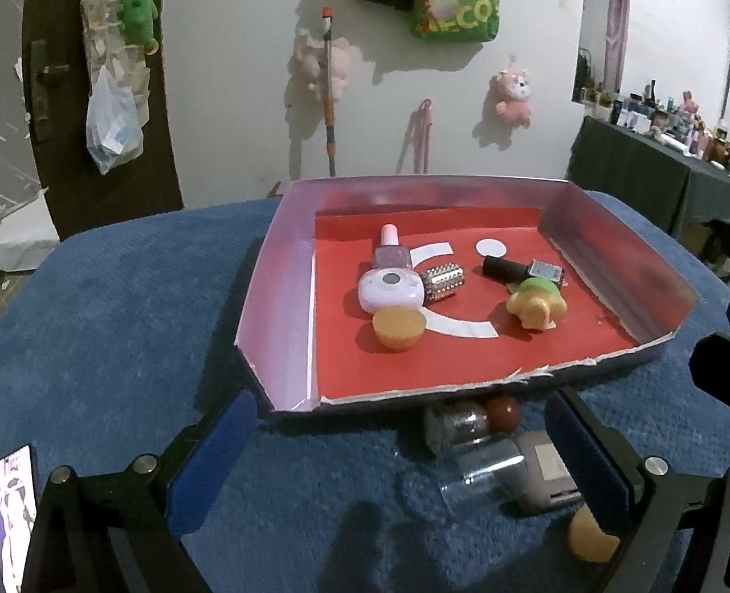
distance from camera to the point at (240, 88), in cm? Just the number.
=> 114.0
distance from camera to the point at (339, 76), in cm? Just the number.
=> 107.3
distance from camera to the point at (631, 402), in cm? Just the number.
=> 19.1
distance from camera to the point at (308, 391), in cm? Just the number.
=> 21.8
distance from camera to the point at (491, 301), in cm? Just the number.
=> 28.6
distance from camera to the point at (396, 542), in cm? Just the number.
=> 14.3
